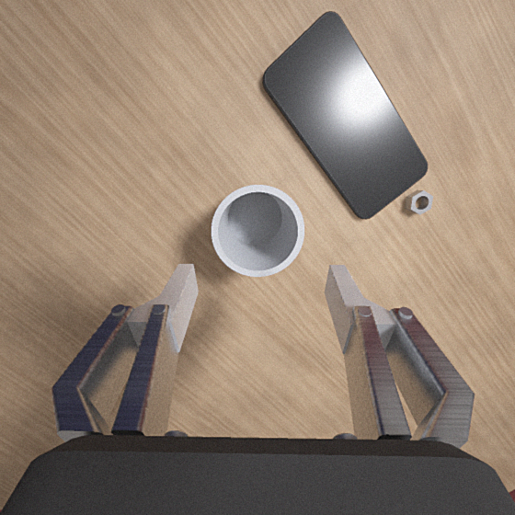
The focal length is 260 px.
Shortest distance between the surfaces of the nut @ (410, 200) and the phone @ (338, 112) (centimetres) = 0.7 cm
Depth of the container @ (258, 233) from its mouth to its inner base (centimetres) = 7.3 cm
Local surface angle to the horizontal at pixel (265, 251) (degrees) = 89 deg
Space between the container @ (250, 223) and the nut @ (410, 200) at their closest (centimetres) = 11.5 cm
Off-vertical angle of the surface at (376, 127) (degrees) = 90 deg
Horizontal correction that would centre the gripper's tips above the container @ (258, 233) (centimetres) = 1.3 cm
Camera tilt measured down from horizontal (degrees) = 73 deg
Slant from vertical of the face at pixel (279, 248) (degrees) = 1 deg
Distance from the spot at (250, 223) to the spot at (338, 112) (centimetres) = 12.0 cm
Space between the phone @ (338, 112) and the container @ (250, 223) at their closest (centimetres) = 4.5 cm
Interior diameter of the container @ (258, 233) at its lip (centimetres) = 5.4 cm
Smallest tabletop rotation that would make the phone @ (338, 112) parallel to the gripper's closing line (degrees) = 50 deg
